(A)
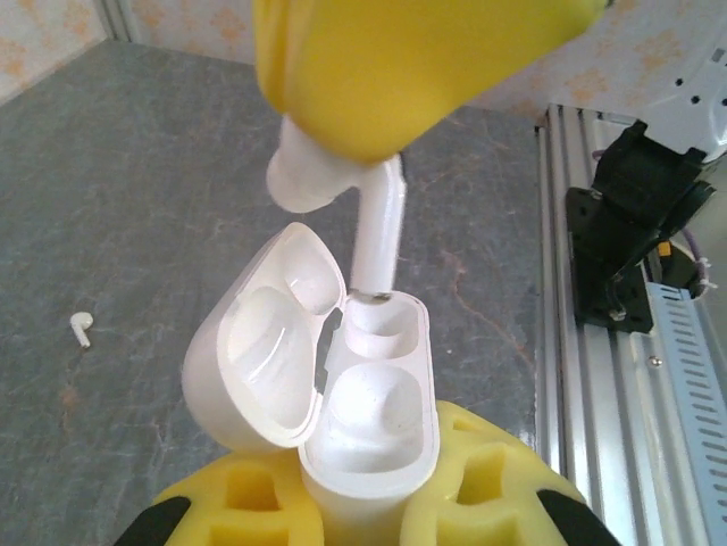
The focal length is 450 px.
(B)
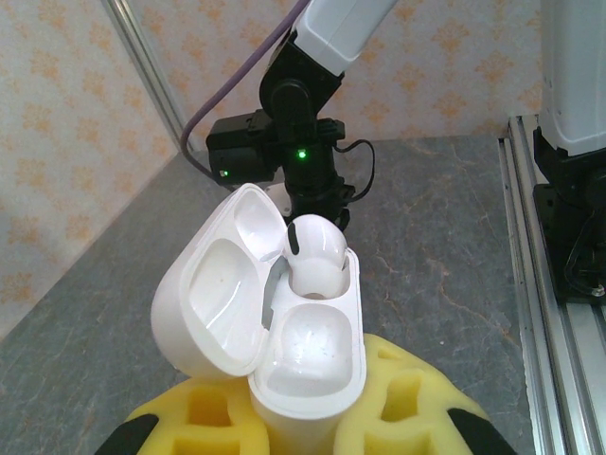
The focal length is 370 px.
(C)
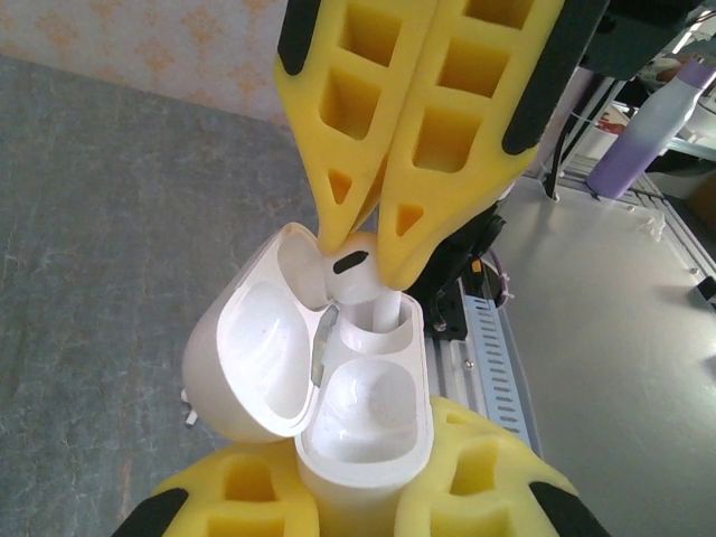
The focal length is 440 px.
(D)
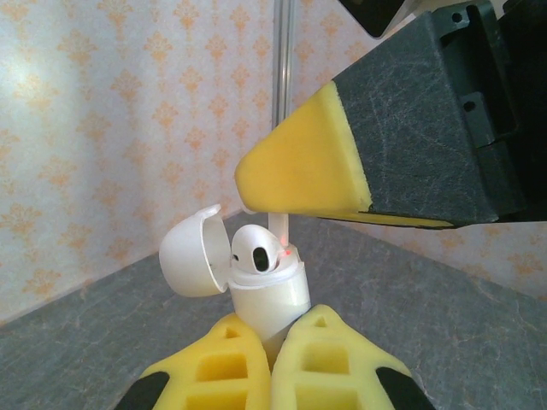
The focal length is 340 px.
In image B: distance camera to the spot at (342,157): 71.7 cm
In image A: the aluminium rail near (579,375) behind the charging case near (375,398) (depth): 30.7 cm
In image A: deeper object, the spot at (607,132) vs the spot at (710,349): the spot at (607,132)
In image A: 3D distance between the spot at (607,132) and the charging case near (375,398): 70.1 cm
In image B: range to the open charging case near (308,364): 6.8 cm
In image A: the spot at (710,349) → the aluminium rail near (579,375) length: 13.9 cm
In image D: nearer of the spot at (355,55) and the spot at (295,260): the spot at (295,260)
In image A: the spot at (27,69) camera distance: 62.9 cm
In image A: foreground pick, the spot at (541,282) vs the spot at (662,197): the spot at (662,197)
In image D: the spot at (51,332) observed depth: 52.7 cm
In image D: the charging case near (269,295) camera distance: 7.9 cm
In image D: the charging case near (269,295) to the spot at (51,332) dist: 59.2 cm
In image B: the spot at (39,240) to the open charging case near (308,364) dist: 71.6 cm
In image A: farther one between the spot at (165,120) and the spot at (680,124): the spot at (165,120)
